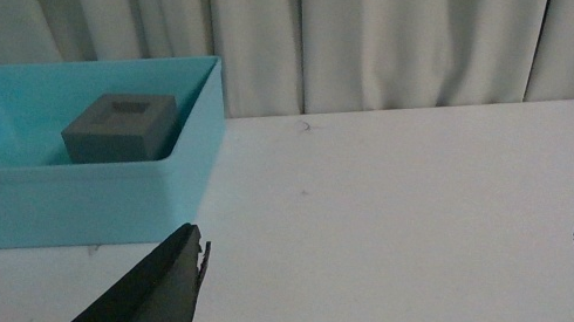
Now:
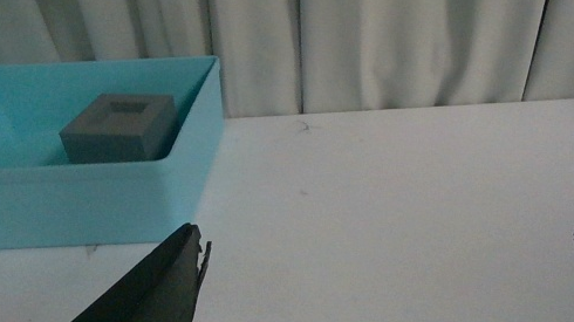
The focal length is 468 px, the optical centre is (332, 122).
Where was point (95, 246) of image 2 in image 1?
[97, 246]
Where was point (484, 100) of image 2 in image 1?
[485, 100]
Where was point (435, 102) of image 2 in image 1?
[436, 102]
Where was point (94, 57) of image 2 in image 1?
[95, 57]
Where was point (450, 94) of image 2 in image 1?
[452, 94]
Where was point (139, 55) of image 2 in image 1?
[141, 55]
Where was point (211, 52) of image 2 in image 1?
[212, 52]
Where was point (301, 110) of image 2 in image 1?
[303, 110]
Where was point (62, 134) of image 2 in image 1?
[64, 133]
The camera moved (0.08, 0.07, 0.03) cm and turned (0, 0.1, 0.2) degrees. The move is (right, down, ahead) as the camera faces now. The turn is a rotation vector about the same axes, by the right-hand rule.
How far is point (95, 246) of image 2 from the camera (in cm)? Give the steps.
In image 1: (97, 246)
Lens distortion: small
With the camera's turn undone = (97, 246) rotated by (0, -0.1, -0.2) degrees = (96, 247)
Shift in x = 96 − 95 = 1 px, too small to triangulate
Depth ≈ 46.4 cm
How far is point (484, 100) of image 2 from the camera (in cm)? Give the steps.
In image 1: (485, 100)
Lens distortion: small
With the camera's turn undone = (485, 100) rotated by (0, -0.1, -0.2) degrees = (484, 99)
Shift in y = 99 − 100 = -1 px, too small to triangulate
Depth ≈ 68.9 cm
